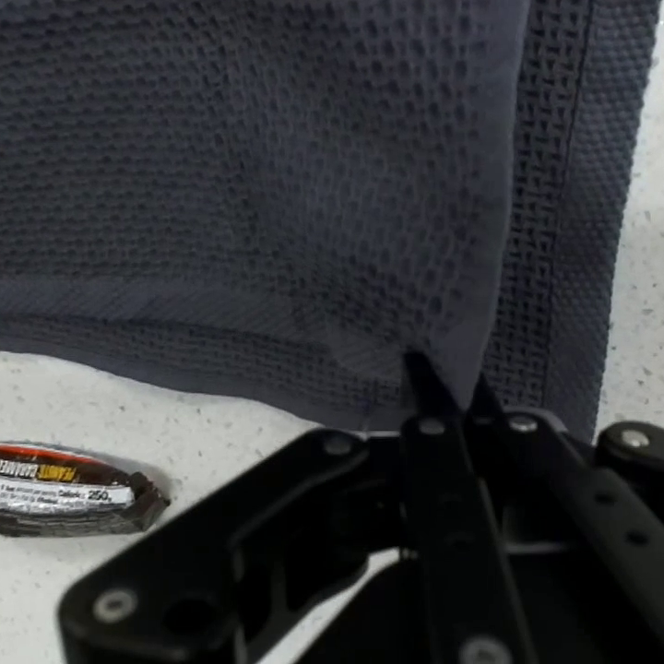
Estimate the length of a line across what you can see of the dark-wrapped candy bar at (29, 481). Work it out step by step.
Actual size ≈ 3.8 cm
Endpoints: (28, 536), (31, 443)
Size in the image = √((31 - 28)² + (536 - 443)²) = 93 px
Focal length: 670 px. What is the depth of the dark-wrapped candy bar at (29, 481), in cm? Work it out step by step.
Depth = focal length × actual size / size in the image = 670 × 3.8 / 93 = 27.4 cm
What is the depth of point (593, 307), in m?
0.207
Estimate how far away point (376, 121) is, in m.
0.162
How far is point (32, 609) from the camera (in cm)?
34.5
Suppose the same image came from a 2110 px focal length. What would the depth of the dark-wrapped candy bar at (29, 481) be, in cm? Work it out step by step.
Depth = focal length × actual size / size in the image = 2110 × 3.8 / 93 = 86.2 cm
